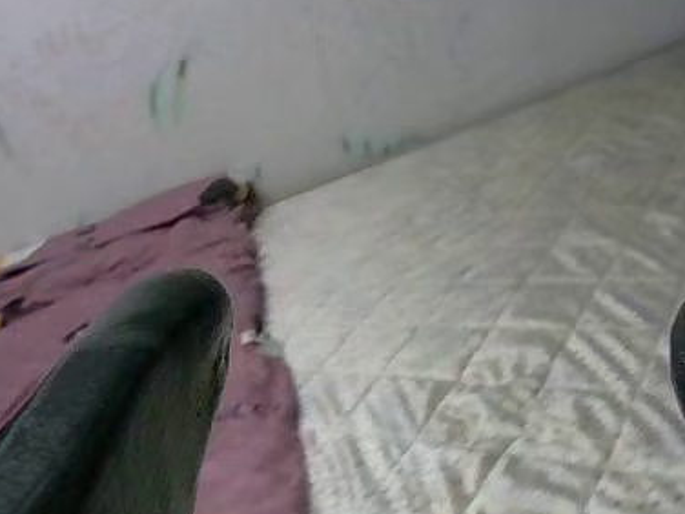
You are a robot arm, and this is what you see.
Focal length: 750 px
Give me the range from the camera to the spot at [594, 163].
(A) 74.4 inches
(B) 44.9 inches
(B)
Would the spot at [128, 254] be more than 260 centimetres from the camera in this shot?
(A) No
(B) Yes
(A)
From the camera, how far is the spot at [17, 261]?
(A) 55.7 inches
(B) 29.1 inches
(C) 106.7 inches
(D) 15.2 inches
(A)
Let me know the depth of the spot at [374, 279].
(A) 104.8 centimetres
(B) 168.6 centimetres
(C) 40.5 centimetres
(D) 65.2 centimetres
(A)
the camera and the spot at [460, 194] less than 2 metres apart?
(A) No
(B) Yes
(B)
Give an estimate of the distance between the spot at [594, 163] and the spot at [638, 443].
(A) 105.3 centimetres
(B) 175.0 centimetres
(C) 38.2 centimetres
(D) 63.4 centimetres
(D)
